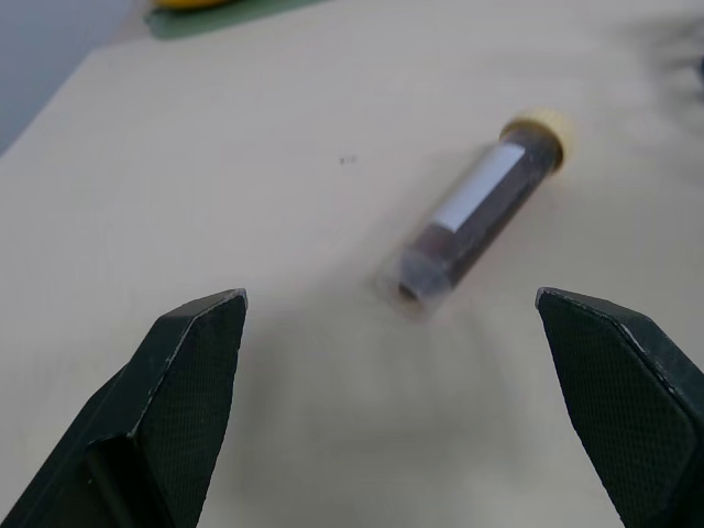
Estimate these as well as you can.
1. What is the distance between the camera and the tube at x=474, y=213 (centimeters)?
17.8
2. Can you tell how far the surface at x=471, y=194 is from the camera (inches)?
7.2
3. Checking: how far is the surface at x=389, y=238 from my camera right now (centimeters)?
20.7
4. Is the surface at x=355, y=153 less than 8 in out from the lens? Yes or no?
no
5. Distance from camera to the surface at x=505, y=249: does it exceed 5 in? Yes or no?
yes
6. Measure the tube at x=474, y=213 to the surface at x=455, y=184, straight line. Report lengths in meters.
0.049
